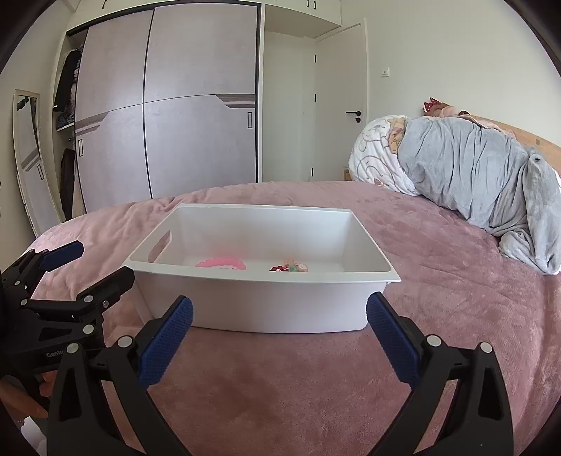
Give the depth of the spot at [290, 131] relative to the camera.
around 236.0 cm

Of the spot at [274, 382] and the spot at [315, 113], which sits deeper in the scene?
the spot at [315, 113]

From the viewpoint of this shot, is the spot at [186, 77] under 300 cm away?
yes

